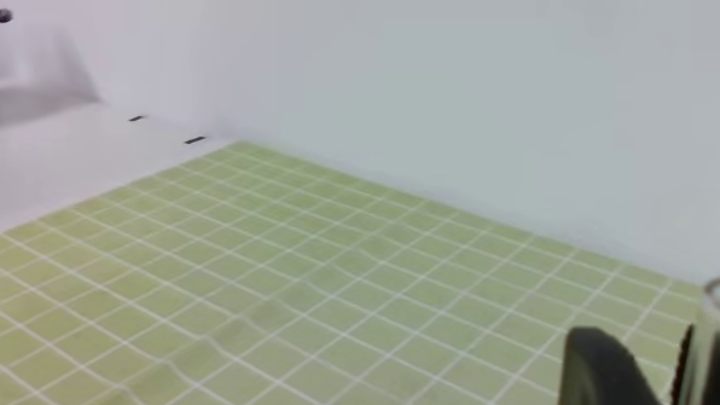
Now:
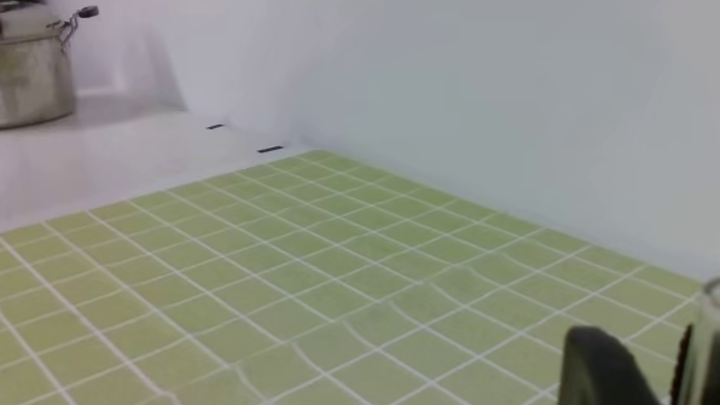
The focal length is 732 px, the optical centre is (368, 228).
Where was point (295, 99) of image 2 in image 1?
[215, 98]
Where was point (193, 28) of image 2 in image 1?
[108, 31]
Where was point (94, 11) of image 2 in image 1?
[9, 16]
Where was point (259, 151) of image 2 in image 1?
[186, 142]
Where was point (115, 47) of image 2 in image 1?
[17, 41]
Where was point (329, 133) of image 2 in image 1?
[248, 127]
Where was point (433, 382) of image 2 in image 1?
[375, 314]
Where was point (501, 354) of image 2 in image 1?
[415, 293]
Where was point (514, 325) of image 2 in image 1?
[419, 273]
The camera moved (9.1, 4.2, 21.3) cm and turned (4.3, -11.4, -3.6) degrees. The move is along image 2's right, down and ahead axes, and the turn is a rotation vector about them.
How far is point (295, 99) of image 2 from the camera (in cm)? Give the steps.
Match in image 1: (215, 98)
Lens distortion: small
Without the rotation = (215, 98) rotated by (-4.3, 11.4, 3.6) degrees = (370, 152)
Disparity in x = 370 - 295 = 75 px
Pixels from centre = 370 - 368 = 2 px
Depth = (focal length × move right - pixels from centre × move ahead) / disparity = (732 × 9.1 - 2 × 21.3) / 75 = (6661.2 - 42.6) / 75 = 6618.6 / 75 = 88.2 cm
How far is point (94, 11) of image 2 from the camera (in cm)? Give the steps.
Match in image 1: (9, 16)
Lens distortion: small
Without the rotation = (9, 16) rotated by (-4.3, 11.4, 3.6) degrees = (191, 71)
Disparity in x = 191 - 94 = 97 px
Pixels from centre = 191 - 368 = -177 px
Depth = (focal length × move right - pixels from centre × move ahead) / disparity = (732 × 9.1 - (-177) × 21.3) / 97 = (6661.2 - (-3770.1)) / 97 = 10431.3 / 97 = 107.5 cm
